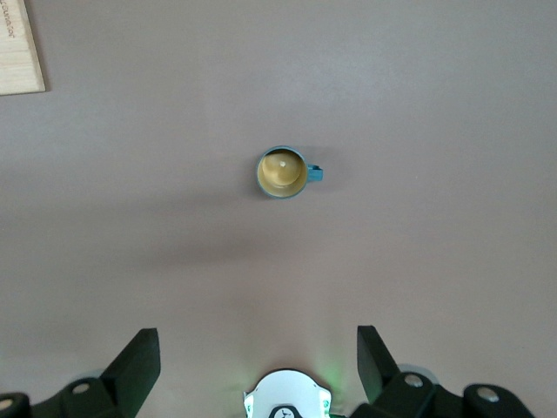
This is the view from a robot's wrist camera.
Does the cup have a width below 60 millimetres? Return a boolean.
False
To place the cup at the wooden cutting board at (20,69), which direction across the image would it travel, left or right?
Left.
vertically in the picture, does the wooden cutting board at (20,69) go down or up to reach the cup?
Down.
